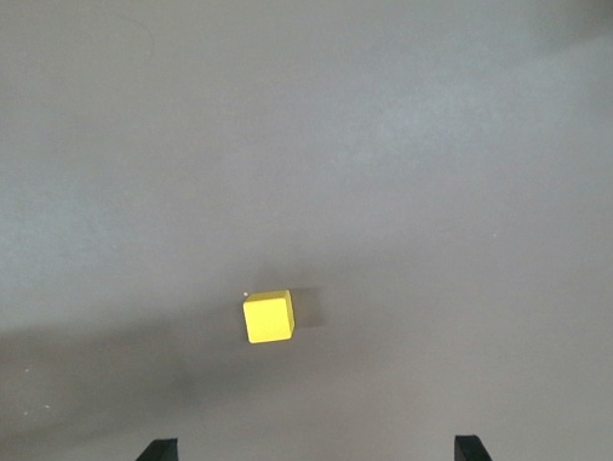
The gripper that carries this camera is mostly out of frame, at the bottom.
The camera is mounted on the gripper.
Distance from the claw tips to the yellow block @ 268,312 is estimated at 37.6 cm.
